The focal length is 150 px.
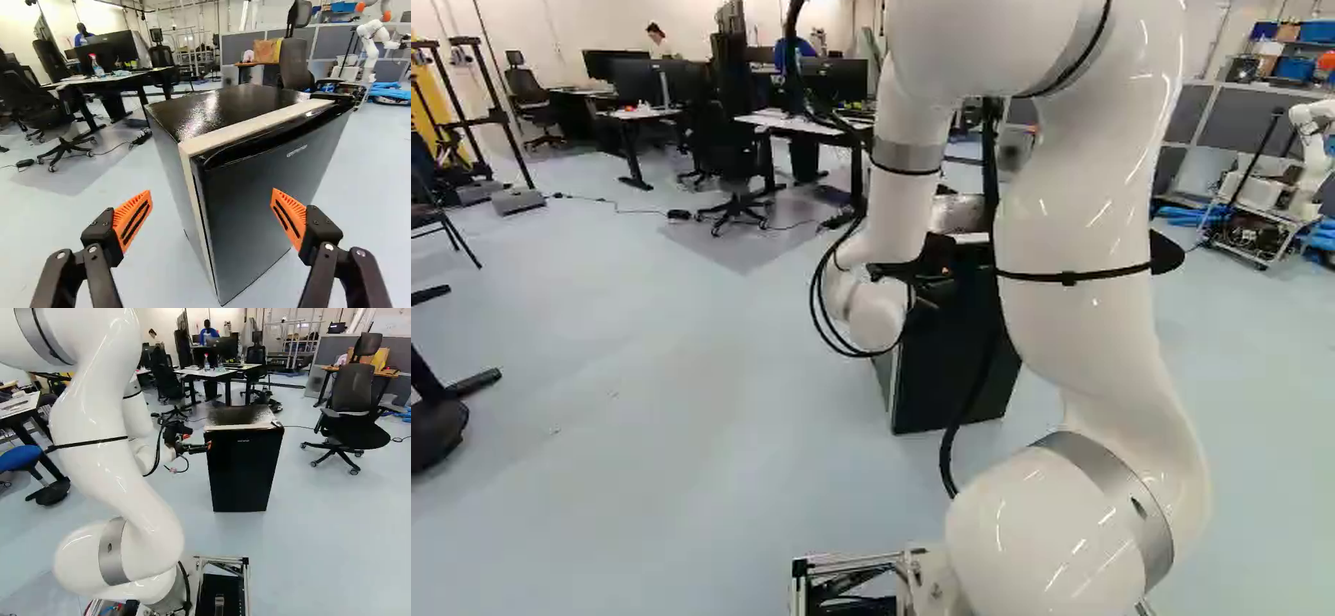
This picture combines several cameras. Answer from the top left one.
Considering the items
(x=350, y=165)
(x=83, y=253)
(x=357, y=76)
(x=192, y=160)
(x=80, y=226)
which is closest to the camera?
(x=83, y=253)

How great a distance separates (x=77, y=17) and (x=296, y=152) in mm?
7431

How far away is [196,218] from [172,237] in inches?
26.66

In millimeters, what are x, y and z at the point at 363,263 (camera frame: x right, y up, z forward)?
(95, -65, 92)

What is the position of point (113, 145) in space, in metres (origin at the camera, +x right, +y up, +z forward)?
(-1.337, 0.204, 2.075)

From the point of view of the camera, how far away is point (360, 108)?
248.4 centimetres

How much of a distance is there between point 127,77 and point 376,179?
8.025 feet

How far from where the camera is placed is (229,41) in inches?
112.42

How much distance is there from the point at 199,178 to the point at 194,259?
2.566 ft

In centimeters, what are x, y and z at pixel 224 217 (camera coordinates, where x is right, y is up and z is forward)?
(2.7, -12.4, 33.3)

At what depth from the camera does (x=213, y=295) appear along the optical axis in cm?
70.2

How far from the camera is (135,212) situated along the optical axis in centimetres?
14.5

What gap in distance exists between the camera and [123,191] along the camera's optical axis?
1.32 metres

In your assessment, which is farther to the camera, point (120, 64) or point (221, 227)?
point (120, 64)

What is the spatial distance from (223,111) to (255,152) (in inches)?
6.63

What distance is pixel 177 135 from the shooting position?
304 mm

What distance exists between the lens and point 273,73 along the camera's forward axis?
9.930ft

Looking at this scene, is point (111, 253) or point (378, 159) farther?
point (378, 159)

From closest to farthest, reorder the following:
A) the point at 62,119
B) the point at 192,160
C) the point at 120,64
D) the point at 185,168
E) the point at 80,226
the point at 192,160 → the point at 185,168 → the point at 80,226 → the point at 62,119 → the point at 120,64

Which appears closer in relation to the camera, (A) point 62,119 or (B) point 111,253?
(B) point 111,253

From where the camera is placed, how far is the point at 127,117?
3038mm

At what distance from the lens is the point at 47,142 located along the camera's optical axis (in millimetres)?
2343

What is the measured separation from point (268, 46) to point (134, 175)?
2741 mm
